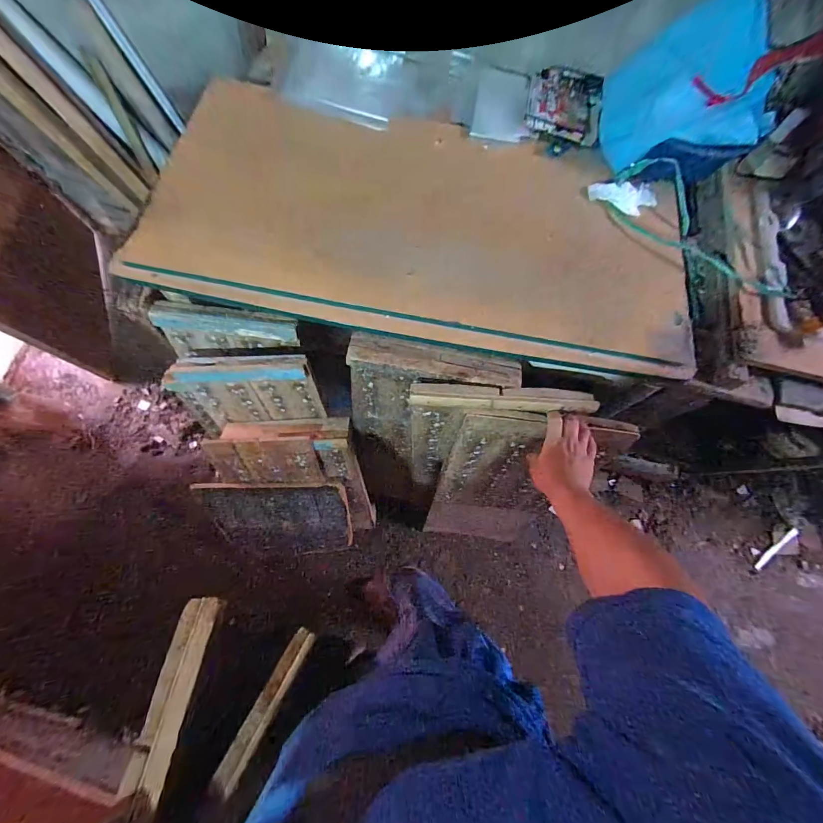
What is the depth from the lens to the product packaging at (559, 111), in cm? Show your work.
Opposite edges: (569, 68), (559, 141)
Actual size across the line of sight ≈ 15.9 cm
Size in the image = √((569 − 559)² + (141 − 68)²) = 74 px
Focal length ≈ 360 px
Depth = focal length × actual size ÷ size in the image = 360 × 15.9 ÷ 74 = 77.4 cm
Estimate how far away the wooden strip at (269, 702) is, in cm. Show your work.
Opposite edges: (309, 630), (219, 794)
Actual size across the line of sight ≈ 22.2 cm
Size in the image = √((309 − 219)² + (794 − 630)²) = 187 px
Depth = focal length × actual size ÷ size in the image = 360 × 22.2 ÷ 187 = 42.7 cm
